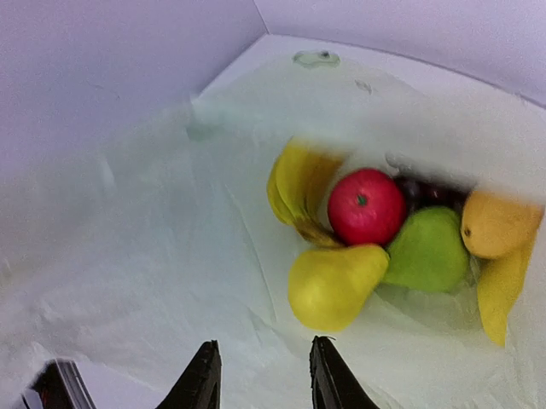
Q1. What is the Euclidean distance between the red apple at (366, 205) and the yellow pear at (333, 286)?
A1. 7 centimeters.

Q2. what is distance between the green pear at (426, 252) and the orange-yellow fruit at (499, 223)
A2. 6 centimeters.

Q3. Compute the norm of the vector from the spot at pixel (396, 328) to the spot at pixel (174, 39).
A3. 55 centimeters.

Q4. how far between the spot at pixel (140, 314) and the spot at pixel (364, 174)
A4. 32 centimeters.

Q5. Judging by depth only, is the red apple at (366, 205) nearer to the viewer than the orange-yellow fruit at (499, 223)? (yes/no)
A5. No.

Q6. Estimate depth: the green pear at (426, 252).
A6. 21 centimeters.

